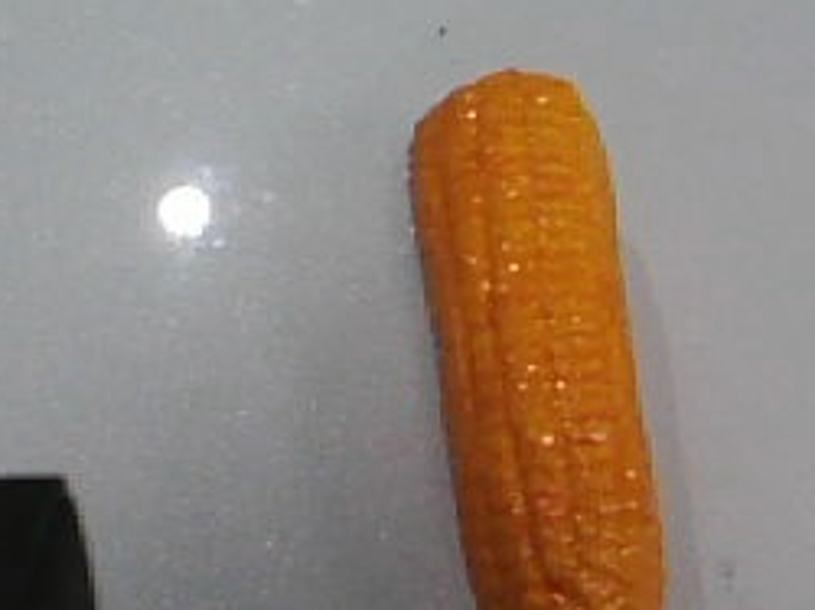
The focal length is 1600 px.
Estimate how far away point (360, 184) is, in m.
0.380
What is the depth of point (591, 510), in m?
0.291
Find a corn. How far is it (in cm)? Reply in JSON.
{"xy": [539, 402], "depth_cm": 30.1}
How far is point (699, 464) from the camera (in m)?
0.339
